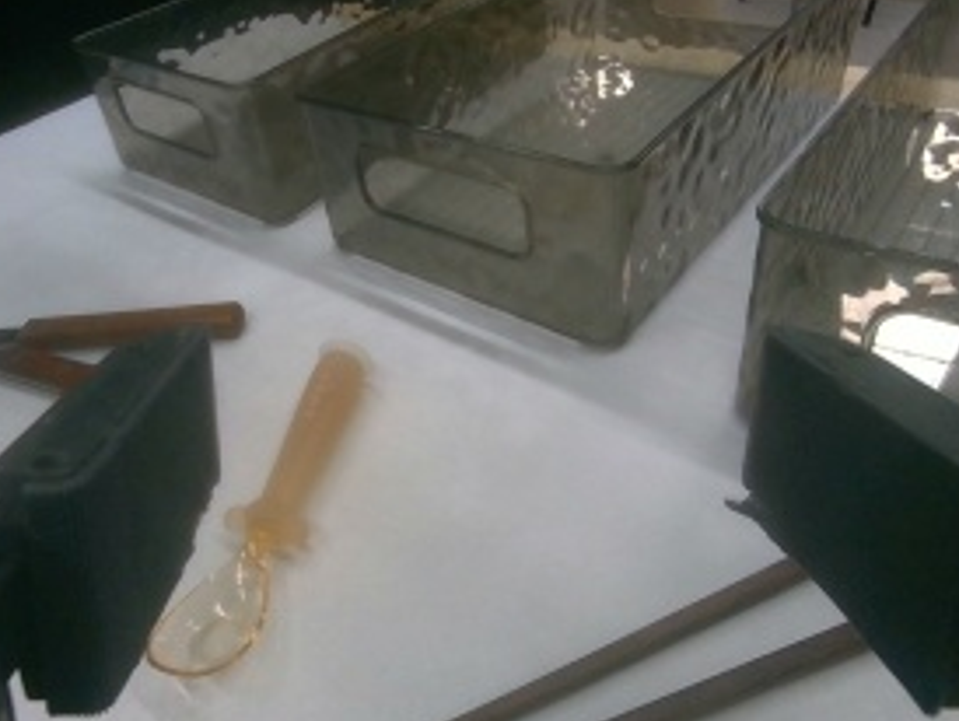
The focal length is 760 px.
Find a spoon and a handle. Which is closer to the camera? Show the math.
Spoon: at (208, 628), depth ≈ 21.5 cm
Handle: at (267, 519), depth ≈ 24.2 cm
Depths: 21.5 < 24.2
Closer to the camera: spoon
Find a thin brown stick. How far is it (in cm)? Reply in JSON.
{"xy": [754, 586], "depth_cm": 20.3}
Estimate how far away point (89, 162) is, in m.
0.474
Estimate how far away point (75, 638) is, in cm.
6.7
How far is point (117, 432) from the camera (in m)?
0.071
